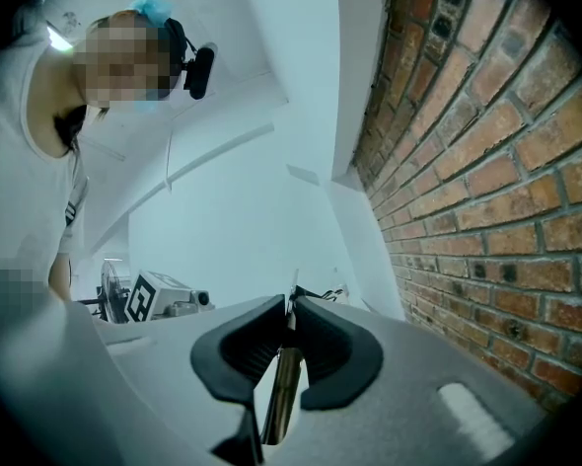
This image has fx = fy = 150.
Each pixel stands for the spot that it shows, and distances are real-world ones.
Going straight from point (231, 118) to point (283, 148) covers 74.8 centimetres.
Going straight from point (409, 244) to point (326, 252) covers 45.4 centimetres.
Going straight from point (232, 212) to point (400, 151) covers 102.7 centimetres.
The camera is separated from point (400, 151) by 34.8 centimetres.
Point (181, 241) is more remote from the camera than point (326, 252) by 28.6 centimetres.
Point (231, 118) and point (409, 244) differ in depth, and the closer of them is point (409, 244).
